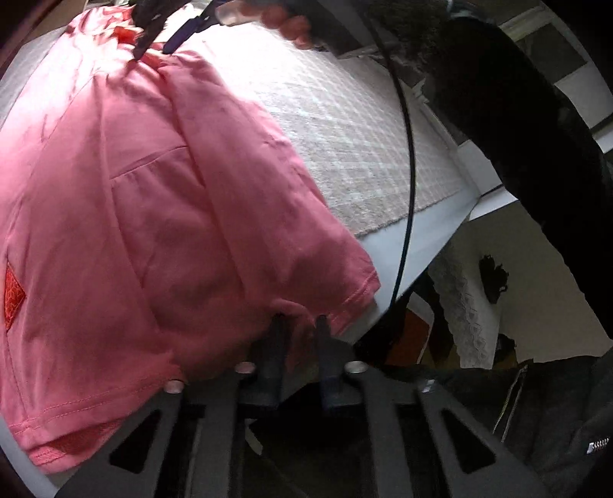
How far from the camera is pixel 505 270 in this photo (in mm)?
788

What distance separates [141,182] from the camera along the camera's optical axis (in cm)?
10.3

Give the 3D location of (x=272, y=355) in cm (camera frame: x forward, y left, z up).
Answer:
(9.0, 1.3, -4.1)

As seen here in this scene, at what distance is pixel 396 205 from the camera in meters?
0.26

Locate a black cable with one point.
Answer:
[411,153]

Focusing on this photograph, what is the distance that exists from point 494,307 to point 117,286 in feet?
4.42

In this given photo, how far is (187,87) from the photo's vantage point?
0.430 ft

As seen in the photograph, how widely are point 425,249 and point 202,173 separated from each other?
262 mm

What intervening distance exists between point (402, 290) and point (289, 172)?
151 millimetres

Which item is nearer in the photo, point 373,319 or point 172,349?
point 172,349

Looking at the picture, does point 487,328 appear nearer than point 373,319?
No

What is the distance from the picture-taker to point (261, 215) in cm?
13.2

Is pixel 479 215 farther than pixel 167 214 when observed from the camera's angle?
Yes

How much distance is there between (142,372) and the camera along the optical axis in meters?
0.07

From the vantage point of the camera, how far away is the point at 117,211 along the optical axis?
9.0 cm

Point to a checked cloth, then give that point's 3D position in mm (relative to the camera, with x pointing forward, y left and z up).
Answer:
(345, 134), at (265, -51, 153)

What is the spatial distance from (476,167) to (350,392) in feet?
4.86

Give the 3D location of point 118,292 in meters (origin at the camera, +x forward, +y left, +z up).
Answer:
(0.080, 0.083, -0.017)

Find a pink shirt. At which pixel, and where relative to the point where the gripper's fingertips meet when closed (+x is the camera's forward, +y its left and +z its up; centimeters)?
[153, 191], offset (-2.4, 8.3, 7.0)

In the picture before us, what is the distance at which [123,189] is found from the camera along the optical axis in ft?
0.31
